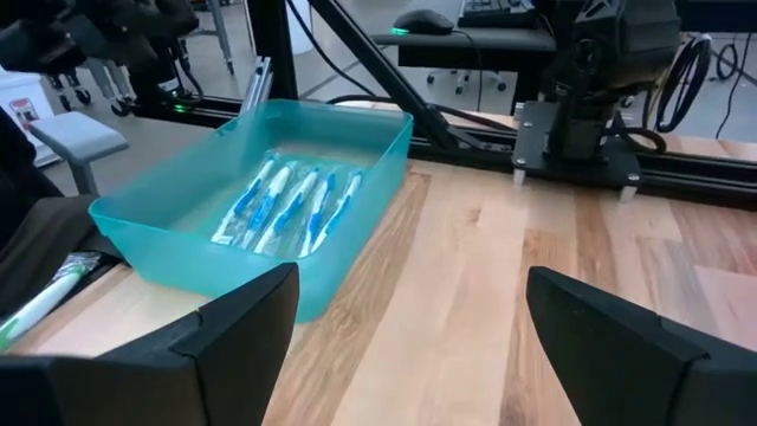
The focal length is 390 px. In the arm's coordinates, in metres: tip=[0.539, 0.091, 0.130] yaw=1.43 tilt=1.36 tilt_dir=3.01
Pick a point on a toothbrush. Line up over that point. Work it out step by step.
Toothbrush: pixel (275, 230)
Spot straight below the gripper: below the image
Offset right in the image ≈ -0.107 m
Offset up in the image ≈ 0.199 m
Image right, in the arm's axes = (cos(yaw), sin(yaw)) = (cos(1.43), sin(1.43)) = (0.140, 0.990)
Image up, in the arm's axes = (-sin(yaw), cos(yaw)) = (-0.990, 0.140)
Move = offset right · image right + offset up · image up = -0.107 · (0.140, 0.990) + 0.199 · (-0.990, 0.140) = (-0.212, -0.078) m
Goal = tip + move = (0.539, 0.091) + (-0.212, -0.078) = (0.327, 0.013) m
Length of the move = √((-0.212)² + (-0.078)²) = 0.226 m
Lined up before moving (within 0.02 m)? 0.226 ≥ 0.02, so no
